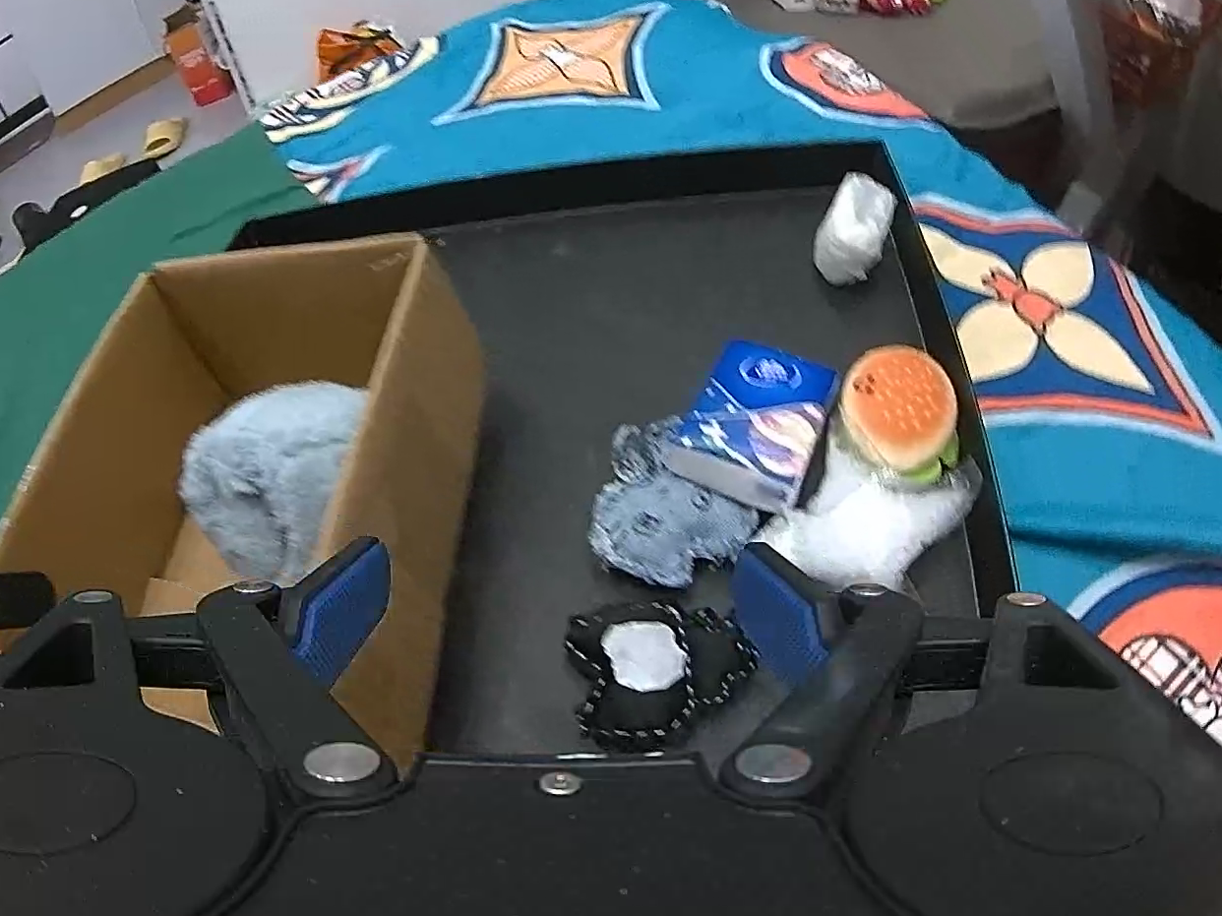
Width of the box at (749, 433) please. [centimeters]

Approx. 5.1 centimeters

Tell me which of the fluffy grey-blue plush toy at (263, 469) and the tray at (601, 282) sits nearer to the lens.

The fluffy grey-blue plush toy

